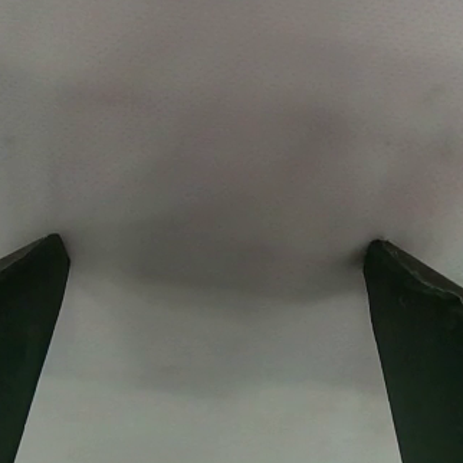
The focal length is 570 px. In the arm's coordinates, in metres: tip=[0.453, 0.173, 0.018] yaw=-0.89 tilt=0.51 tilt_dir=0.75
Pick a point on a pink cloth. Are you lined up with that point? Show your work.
Pink cloth: at (210, 53)
Going straight down, the gripper lands at: (213, 253)
Error right in the picture ≈ -0.001 m
Error up in the picture ≈ 0.052 m
Picture right, in the arm's axes = (cos(yaw), sin(yaw)) = (cos(-0.89), sin(-0.89)) = (0.629, -0.777)
Picture up, in the arm's axes = (-sin(yaw), cos(yaw)) = (0.777, 0.629)
Move = error right × picture right + error up × picture up = -0.001 × (0.629, -0.777) + 0.052 × (0.777, 0.629) = (0.040, 0.033) m
Target = tip + move = (0.453, 0.173) + (0.040, 0.033) = (0.493, 0.206) m
Length of the move = √(0.040² + 0.033²) = 0.052 m
Lined up (within 0.02 m)? 0.052 ≥ 0.02, so no
